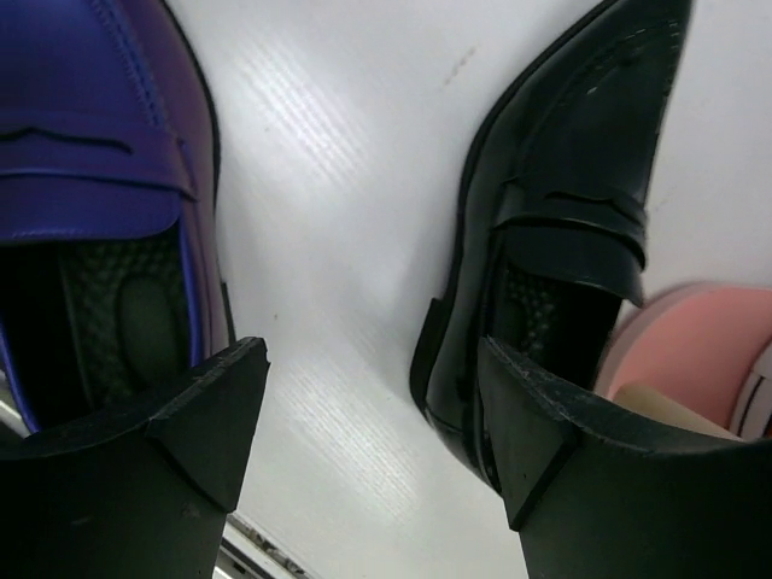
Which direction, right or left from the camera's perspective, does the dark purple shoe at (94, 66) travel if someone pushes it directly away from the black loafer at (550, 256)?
left

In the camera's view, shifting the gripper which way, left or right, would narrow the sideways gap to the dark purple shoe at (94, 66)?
left

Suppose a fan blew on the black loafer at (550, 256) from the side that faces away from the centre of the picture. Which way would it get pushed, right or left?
left

